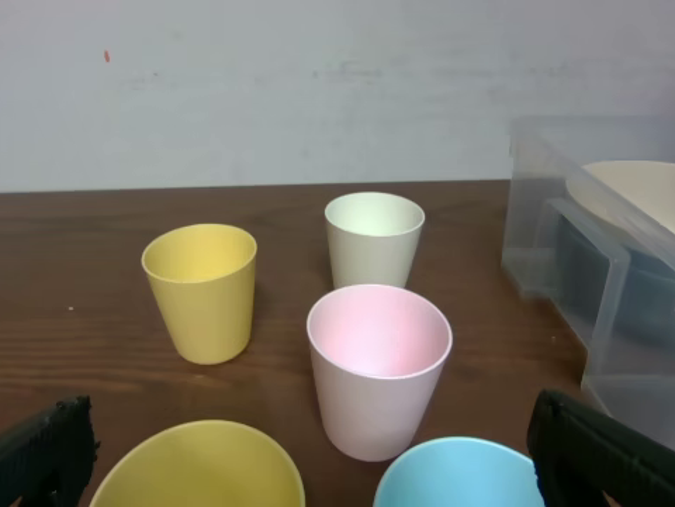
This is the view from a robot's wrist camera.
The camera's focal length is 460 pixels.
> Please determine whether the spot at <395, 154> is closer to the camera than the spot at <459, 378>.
no
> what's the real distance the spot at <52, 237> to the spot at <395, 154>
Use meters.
0.428 m
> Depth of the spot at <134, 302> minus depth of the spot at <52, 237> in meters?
-0.093 m
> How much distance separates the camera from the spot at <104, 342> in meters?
0.350 m
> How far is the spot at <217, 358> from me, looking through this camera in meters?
0.331 m
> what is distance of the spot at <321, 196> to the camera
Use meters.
0.590 m
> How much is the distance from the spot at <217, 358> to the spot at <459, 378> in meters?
0.176 m
